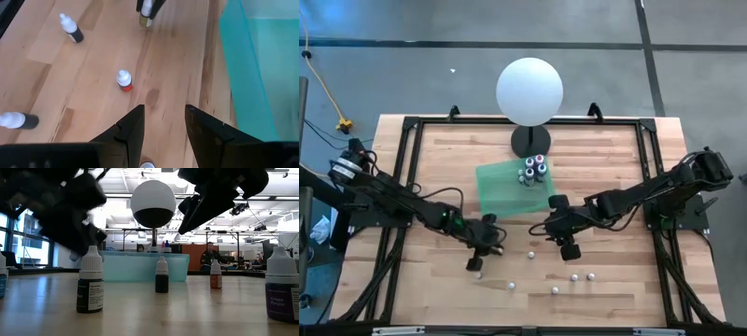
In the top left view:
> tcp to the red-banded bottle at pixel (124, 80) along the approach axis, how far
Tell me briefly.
Around 0.075 m forward.
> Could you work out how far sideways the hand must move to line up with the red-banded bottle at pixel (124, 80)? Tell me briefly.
Maybe 0.043 m to the left.
